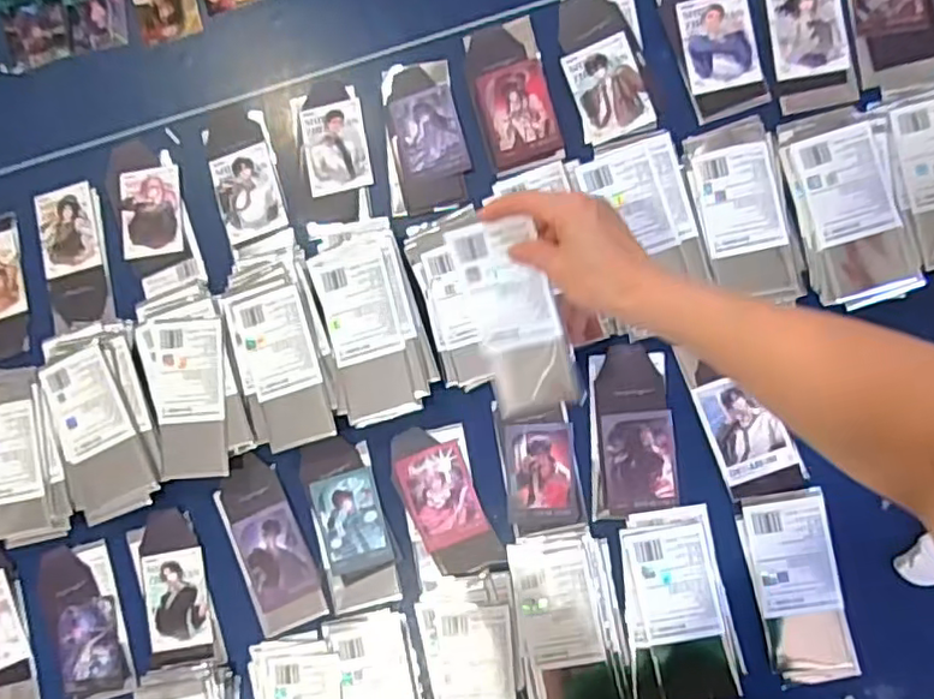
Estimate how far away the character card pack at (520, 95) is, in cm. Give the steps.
Edge pixels: (490, 26), (528, 165)
Physical size: about 14.5 cm
Size in pixels = sqrt((528 - 490)^2 + (165 - 26)^2) = 144 px
Focal length: about 710 px
Depth = focal length * physical size / size in pixels = 710 * 14.5 / 144 = 71.5 cm
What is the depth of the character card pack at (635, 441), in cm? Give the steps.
Edge pixels: (626, 342), (635, 514)
Physical size: about 16.1 cm
Size in pixels = sqrt((635 - 626)^2 + (514 - 342)^2) = 172 px
Depth = focal length * physical size / size in pixels = 710 * 16.1 / 172 = 66.5 cm
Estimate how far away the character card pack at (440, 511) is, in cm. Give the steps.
Edge pixels: (414, 428), (472, 574)
Physical size: about 15.0 cm
Size in pixels = sqrt((472 - 414)^2 + (574 - 428)^2) = 157 px
Depth = focal length * physical size / size in pixels = 710 * 15.0 / 157 = 67.8 cm
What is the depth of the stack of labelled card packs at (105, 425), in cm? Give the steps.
Edge pixels: (75, 333), (125, 513)
Physical size: about 19.0 cm
Size in pixels = sqrt((125 - 75)^2 + (513 - 333)^2) = 187 px
Depth = focal length * physical size / size in pixels = 710 * 19.0 / 187 = 72.1 cm
